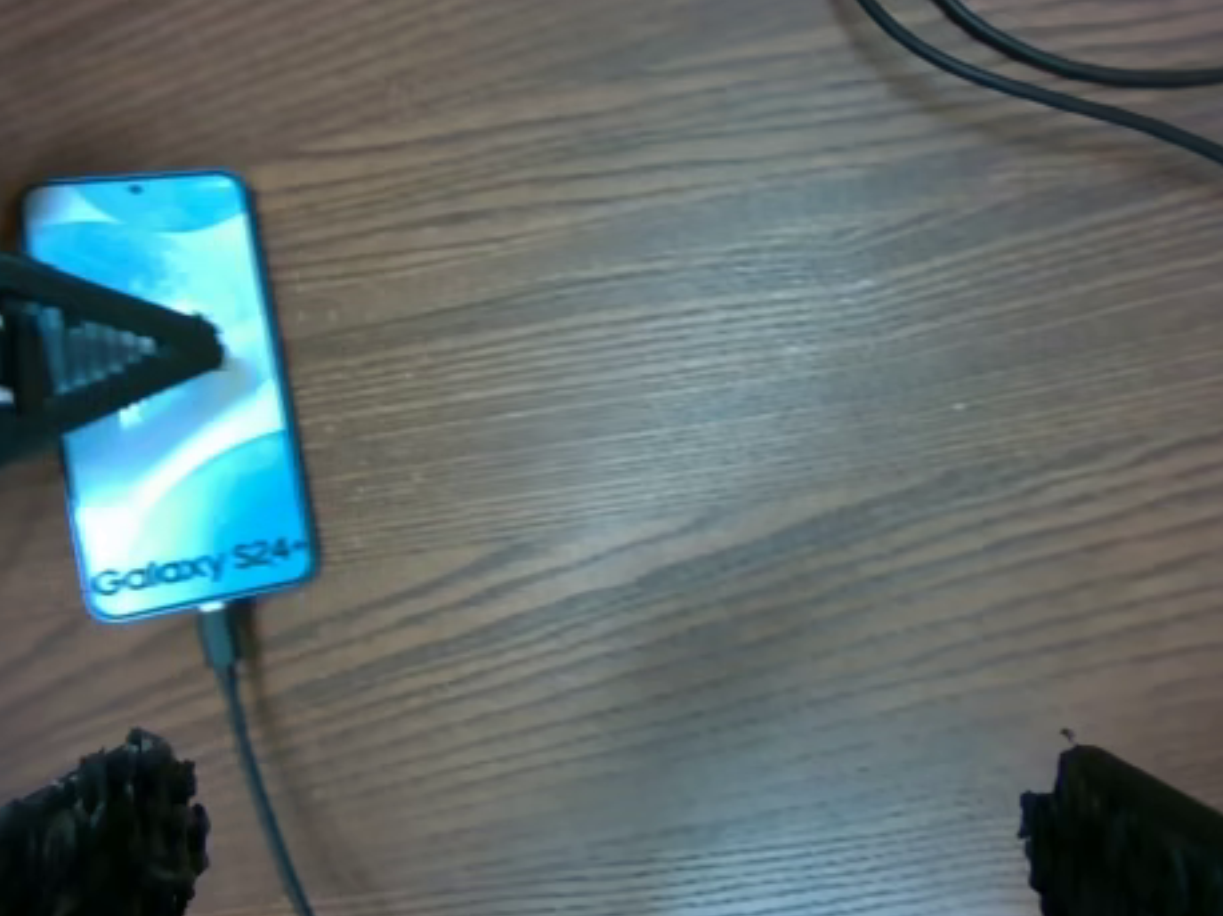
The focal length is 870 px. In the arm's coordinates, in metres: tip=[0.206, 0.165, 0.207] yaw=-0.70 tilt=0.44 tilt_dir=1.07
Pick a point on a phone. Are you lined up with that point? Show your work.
Phone: pixel (188, 490)
Spot straight below the gripper: (691, 573)
Gap right in the picture ≈ -0.182 m
Gap up in the picture ≈ 0.028 m
Picture right, in the arm's axes = (cos(yaw), sin(yaw)) = (cos(-0.70), sin(-0.70)) = (0.765, -0.644)
Picture up, in the arm's axes = (-sin(yaw), cos(yaw)) = (0.644, 0.765)
Move = gap right × picture right + gap up × picture up = -0.182 × (0.765, -0.644) + 0.028 × (0.644, 0.765) = (-0.121, 0.139) m
New position = tip + move = (0.206, 0.165) + (-0.121, 0.139) = (0.085, 0.304) m
Length of the move = √((-0.121)² + 0.139²) = 0.184 m
Lined up (within 0.02 m)? 0.184 ≥ 0.02, so no
